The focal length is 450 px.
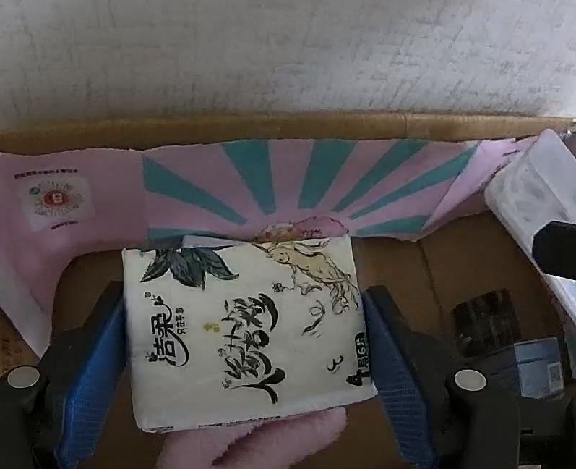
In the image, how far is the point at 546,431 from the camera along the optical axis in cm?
6.9

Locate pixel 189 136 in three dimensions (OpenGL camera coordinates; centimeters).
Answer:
(-3.7, 3.7, -16.2)

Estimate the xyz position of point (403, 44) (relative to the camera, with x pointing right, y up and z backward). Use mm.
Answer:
(45, 70, -153)

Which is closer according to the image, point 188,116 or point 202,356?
point 202,356

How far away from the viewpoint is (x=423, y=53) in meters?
0.159

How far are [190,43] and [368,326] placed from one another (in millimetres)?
104

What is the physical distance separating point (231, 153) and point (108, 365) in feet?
0.329

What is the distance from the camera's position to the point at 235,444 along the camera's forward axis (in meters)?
0.164

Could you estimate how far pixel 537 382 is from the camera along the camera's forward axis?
215 mm

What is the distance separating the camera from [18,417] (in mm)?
62

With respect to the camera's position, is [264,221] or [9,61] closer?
[9,61]

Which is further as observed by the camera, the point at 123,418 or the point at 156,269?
the point at 123,418

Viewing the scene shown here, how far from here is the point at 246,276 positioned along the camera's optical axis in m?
0.107

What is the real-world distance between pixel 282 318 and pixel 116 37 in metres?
0.101

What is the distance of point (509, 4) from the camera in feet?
0.461

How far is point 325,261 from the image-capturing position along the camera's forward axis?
11.2 cm

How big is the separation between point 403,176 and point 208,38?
11.4cm
